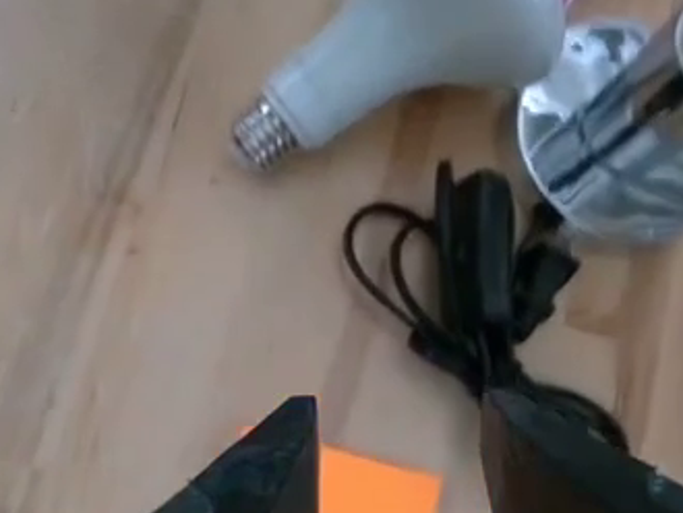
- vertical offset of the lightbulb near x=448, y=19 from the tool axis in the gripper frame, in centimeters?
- 7.2 centimeters up
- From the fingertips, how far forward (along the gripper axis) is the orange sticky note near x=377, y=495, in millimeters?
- 116 millimeters
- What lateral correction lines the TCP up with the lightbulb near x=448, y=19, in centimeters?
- 2.6 centimeters to the right
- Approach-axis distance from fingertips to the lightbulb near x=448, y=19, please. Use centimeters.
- 14.7 centimeters
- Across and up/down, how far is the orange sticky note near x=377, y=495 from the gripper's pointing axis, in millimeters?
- 4 millimeters to the right; 94 millimeters down
